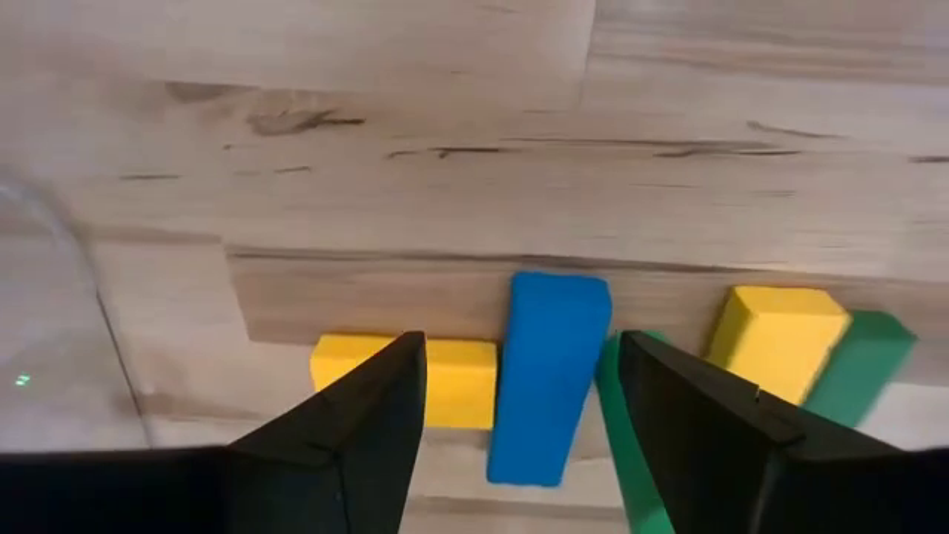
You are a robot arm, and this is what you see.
(1) right or left: where does the green block near [871, 350] have to go to get to the yellow bar near [463, 361]?
Options: right | left
Solution: left
(2) Gripper should avoid the yellow bar near [463, 361]. Up or down in the image?
Options: down | up
Solution: up
